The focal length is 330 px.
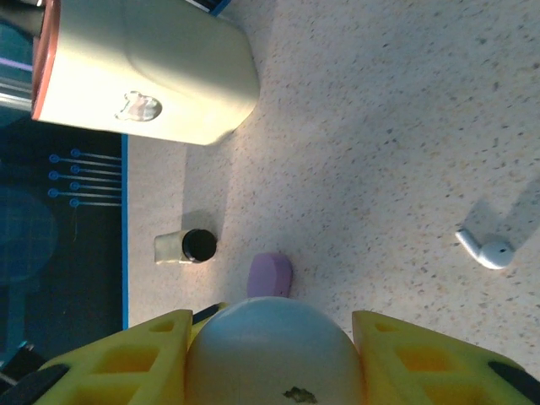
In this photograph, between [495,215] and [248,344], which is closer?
[248,344]

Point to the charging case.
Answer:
(270, 354)

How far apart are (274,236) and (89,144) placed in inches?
23.49

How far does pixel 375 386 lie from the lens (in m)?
0.076

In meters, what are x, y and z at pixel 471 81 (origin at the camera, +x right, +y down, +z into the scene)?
(0.129, -0.080, 0.211)

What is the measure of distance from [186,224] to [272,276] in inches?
9.09

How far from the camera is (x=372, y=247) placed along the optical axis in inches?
10.19

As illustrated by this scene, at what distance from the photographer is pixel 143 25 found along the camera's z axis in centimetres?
29.4

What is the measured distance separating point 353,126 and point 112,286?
654 mm

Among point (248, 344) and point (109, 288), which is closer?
point (248, 344)

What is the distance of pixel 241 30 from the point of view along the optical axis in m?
0.405

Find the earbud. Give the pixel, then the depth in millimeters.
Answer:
(485, 251), 191 millimeters

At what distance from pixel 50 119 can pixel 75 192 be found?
1.442ft

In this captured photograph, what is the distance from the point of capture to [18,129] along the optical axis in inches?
25.87

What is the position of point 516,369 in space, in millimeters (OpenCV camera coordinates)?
(45, 30, 60)

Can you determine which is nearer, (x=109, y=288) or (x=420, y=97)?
(x=420, y=97)

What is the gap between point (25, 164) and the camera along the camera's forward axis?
65.4 cm

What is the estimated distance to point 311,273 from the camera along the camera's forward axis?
0.304 metres

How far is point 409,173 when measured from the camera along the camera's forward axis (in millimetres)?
239
